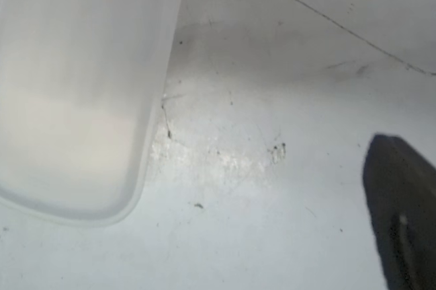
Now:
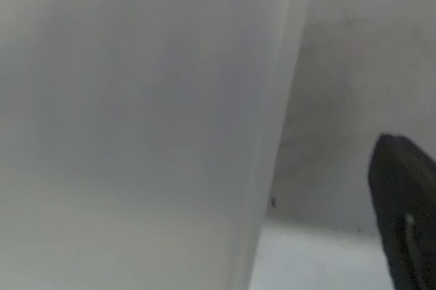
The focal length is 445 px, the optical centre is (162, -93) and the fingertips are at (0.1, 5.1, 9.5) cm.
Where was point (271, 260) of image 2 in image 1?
[167, 172]
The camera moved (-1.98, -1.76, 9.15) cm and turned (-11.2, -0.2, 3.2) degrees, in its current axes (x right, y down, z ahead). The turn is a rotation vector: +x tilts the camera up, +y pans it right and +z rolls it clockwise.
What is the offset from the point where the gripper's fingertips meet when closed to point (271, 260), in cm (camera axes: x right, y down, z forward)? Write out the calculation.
Match in image 1: (167, 172)
Lens distortion: small
Corrected for the turn = (167, 172) rotated by (11.2, 0.2, -3.2) degrees = (179, 65)
Parallax in y = 65 − 260 = -195 px
Pixels from centre = 65 − (-93) = 158 px
Depth = (focal length × move down − pixels from centre × move ahead) / parallax = (445 × (-1.76) − 158 × 9.15) / (-195) = (-783.2 − 1445.7) / (-195) = -2228.9 / (-195) = 11.4 cm
Right of the camera ≈ 2.8 cm
Down from the camera ≈ 8.5 cm
From the fingertips = (right, down, depth) − fingertips = (2.8, 8.5, 11.4) − (0.1, 5.1, 9.5) = (2.7, 3.4, 1.9) cm
Between the fingers? no
